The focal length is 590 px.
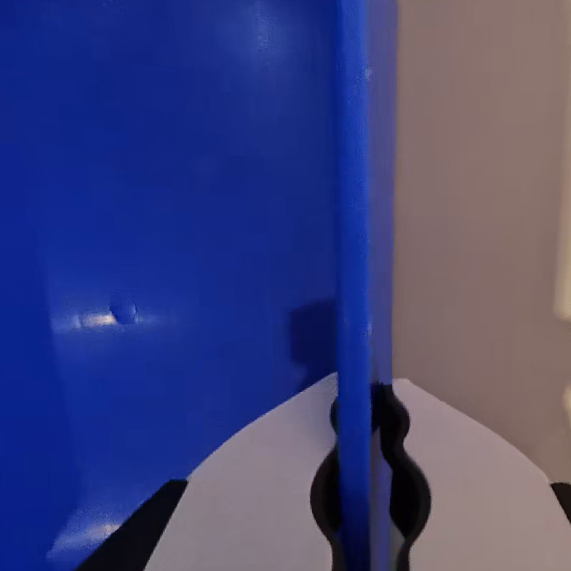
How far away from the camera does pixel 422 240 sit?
18.2 cm

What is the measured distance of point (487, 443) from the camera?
0.097 meters

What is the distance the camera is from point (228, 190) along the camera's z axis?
0.191 metres

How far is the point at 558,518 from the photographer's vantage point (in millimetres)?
77

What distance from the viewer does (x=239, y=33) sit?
0.612 feet

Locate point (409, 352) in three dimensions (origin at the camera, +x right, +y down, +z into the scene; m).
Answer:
(0.041, 0.022, 0.185)

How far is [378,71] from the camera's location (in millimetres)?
106

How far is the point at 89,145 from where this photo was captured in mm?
205

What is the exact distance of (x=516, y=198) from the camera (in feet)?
0.564

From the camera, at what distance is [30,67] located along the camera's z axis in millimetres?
210
